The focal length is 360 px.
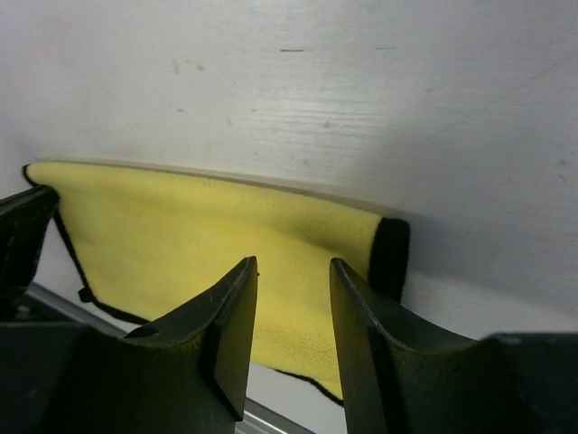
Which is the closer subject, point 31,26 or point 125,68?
point 125,68

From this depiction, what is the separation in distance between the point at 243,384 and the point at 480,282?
0.097 metres

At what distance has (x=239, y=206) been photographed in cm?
17.4

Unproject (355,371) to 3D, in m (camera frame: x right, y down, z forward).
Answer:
(0.014, 0.036, 0.087)

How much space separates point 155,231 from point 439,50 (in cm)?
19.4

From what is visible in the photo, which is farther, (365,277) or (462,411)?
(365,277)

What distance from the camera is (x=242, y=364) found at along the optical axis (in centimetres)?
10.8

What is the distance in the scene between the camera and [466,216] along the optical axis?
0.420 ft

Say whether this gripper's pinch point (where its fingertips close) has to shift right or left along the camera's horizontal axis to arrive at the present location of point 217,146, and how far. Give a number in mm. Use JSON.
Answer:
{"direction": "left", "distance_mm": 37}

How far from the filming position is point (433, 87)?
112 millimetres

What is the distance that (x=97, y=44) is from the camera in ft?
0.590

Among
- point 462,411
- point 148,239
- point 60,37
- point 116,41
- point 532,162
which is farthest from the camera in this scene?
point 148,239

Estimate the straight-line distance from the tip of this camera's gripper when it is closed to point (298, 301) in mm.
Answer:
49

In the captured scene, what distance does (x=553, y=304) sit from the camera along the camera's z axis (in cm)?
12.8

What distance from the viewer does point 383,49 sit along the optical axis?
0.114m

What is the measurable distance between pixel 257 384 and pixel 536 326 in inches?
8.37

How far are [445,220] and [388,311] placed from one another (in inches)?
2.38

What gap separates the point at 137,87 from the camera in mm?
181

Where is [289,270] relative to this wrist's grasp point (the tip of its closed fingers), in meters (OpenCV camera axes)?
(-0.002, 0.007, 0.035)

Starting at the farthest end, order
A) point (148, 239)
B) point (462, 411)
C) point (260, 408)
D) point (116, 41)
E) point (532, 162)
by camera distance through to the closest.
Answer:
point (260, 408)
point (148, 239)
point (116, 41)
point (532, 162)
point (462, 411)

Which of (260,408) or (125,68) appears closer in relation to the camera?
(125,68)

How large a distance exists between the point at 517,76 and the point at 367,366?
0.296 feet

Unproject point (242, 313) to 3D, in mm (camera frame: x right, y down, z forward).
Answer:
(-16, 27, 106)

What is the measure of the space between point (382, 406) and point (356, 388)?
2.4cm

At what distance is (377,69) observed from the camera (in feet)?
0.387

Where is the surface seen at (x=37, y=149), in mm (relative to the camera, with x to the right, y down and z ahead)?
(-201, -57, 272)

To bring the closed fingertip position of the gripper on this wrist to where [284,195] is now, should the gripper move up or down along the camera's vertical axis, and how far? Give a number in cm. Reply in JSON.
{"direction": "up", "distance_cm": 3.0}
